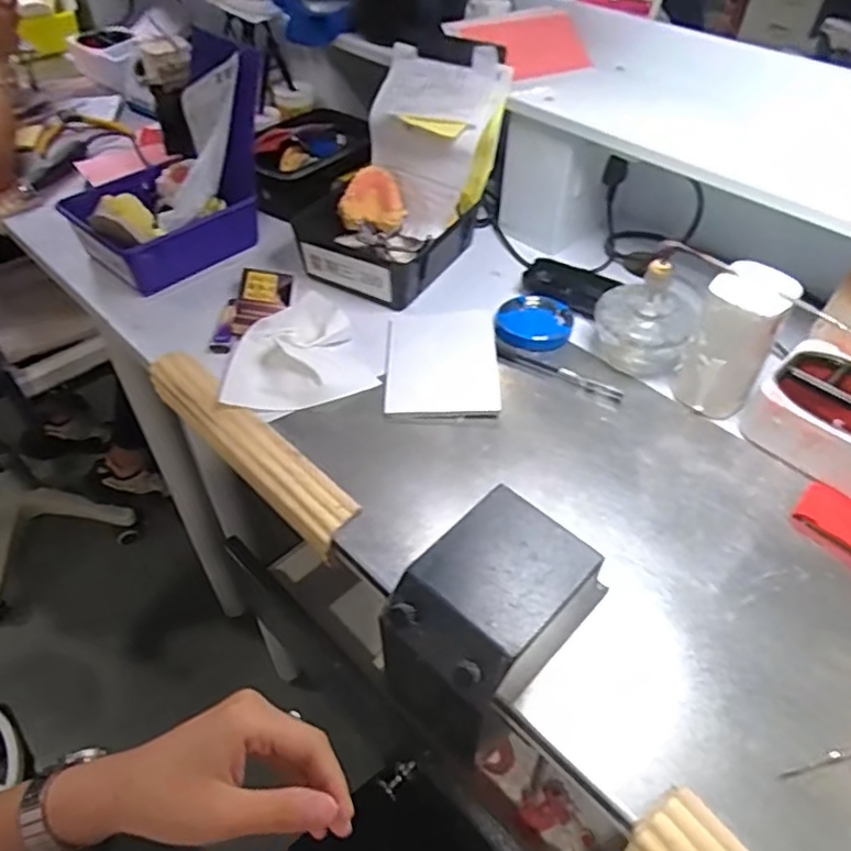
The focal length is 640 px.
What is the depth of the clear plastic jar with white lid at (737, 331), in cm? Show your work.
Opposite edges: (768, 266), (691, 410)
Real span: about 14.1 cm
Span in pixels = sqrt((768 - 691)^2 + (410 - 266)^2) = 163 px
Depth = focal length * real span / span in pixels = 640 * 14.1 / 163 = 55.4 cm
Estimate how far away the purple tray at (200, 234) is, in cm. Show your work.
Opposite edges: (259, 54), (97, 260)
Real span: about 29.0 cm
Span in pixels = sqrt((259 - 97)^2 + (260 - 54)^2) = 262 px
Depth = focal length * real span / span in pixels = 640 * 29.0 / 262 = 70.8 cm
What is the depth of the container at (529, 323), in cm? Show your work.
Opposite edges: (493, 323), (573, 323)
Real span: about 8.4 cm
Span in pixels = 573 - 493 = 80 px
Depth = focal length * real span / span in pixels = 640 * 8.4 / 80 = 67.2 cm
